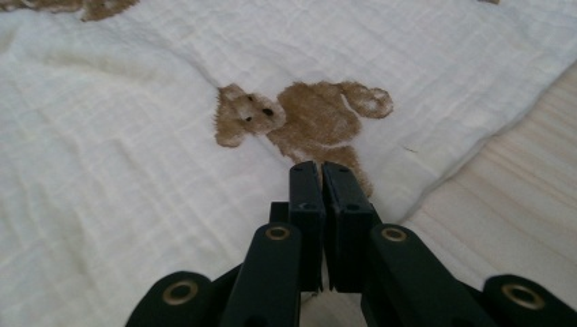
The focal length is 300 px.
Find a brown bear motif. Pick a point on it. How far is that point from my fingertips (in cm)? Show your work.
Where the fingertips would meet: pixel (311, 180), depth ≈ 11.2 cm
Brown bear motif: pixel (309, 123), depth ≈ 13.2 cm
Forward = object depth − fingertip depth = 13.2 − 11.2 = 2.0 cm
Right of the fingertips ≈ 0.1 cm
Down from the fingertips ≈ -2.4 cm
Distance = √(forward² + right² + down²) = √(2.0² + 0.1² + (-2.4)²) = 3.1 cm
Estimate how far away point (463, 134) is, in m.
0.128
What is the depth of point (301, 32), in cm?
15.7
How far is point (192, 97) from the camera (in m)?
0.141
